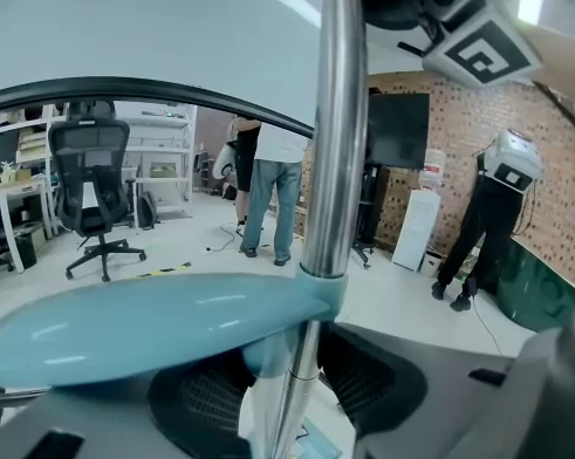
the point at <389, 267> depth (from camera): 1.68 m.
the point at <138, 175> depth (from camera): 2.40 m.
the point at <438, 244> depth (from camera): 1.70 m.
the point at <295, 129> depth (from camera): 0.30 m.
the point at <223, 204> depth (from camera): 3.81 m.
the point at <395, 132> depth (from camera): 1.35 m.
